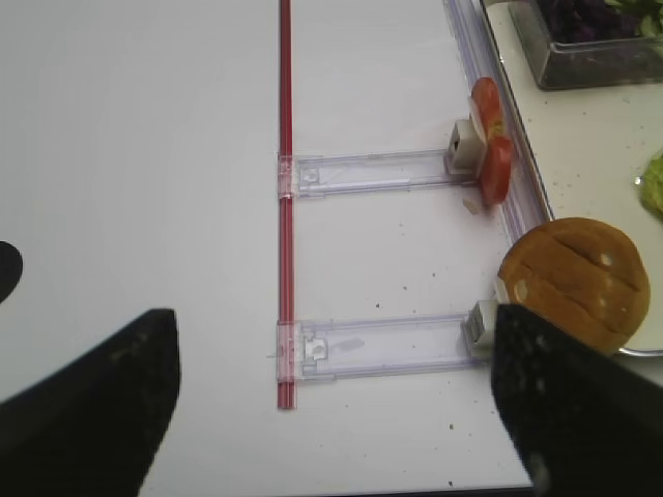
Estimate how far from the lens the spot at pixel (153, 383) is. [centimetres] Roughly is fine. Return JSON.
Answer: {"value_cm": 11}
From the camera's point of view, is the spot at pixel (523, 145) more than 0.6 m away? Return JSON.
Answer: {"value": false}
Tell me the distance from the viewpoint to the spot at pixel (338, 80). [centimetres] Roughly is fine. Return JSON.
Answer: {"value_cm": 46}
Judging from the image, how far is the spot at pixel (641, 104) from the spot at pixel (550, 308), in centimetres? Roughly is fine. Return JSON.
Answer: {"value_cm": 23}
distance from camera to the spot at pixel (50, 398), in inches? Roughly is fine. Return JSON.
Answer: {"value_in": 3}
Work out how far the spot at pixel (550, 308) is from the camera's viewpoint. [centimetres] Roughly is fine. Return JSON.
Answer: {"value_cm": 30}
